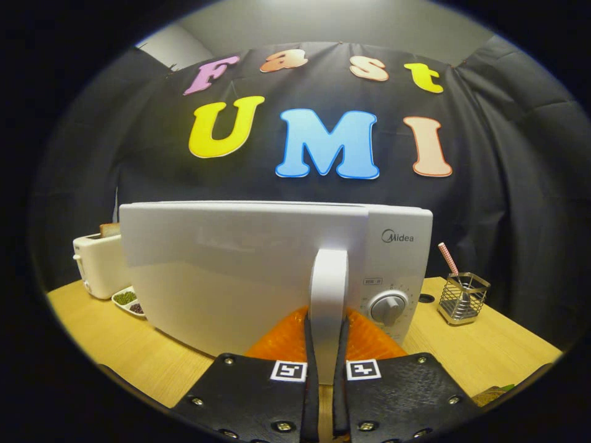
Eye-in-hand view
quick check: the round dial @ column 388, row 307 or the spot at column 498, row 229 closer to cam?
the round dial @ column 388, row 307
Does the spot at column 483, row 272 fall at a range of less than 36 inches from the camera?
yes
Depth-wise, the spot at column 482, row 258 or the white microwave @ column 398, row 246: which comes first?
the white microwave @ column 398, row 246
